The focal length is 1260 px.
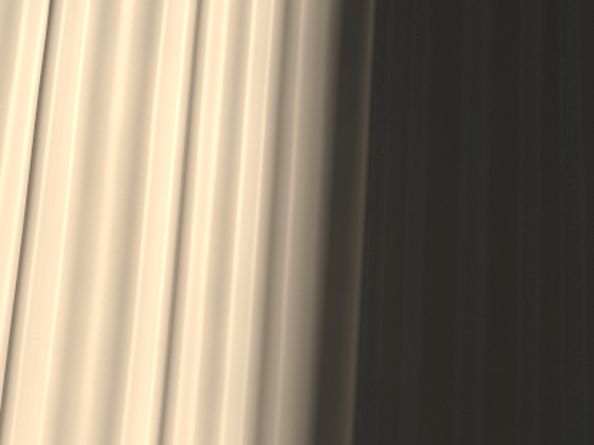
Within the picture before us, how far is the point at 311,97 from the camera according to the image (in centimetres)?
524

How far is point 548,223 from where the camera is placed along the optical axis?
194 inches

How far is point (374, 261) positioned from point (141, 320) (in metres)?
0.95

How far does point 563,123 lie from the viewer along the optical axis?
5026mm

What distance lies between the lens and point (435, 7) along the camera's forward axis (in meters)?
5.32

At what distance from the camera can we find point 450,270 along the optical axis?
16.1 feet

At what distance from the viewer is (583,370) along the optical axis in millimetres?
4777

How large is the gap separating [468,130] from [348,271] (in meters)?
0.73

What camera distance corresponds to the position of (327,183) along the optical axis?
5.14m

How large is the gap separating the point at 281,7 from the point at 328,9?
0.66 ft

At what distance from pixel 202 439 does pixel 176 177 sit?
111cm

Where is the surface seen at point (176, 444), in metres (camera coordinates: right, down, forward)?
(-0.46, 0.85, 4.82)

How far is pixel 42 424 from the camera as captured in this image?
4.98 metres

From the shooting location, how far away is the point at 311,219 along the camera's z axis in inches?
200

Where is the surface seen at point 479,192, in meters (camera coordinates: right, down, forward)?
(0.70, -0.11, 5.02)

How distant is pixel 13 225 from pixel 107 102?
2.14ft

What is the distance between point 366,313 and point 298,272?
0.33 m

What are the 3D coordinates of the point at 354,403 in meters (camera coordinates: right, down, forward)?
(0.21, 0.68, 4.73)

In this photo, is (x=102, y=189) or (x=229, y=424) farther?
(x=102, y=189)

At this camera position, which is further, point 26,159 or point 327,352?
point 26,159

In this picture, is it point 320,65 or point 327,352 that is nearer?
point 327,352
